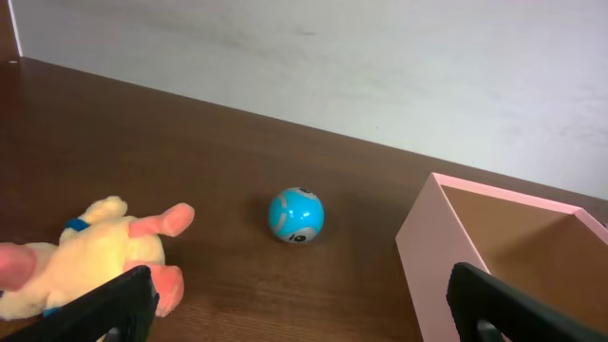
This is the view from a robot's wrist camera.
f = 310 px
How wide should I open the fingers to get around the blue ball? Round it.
2 inches
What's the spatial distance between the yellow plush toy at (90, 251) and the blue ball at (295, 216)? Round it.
7 inches
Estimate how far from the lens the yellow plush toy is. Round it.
9 inches
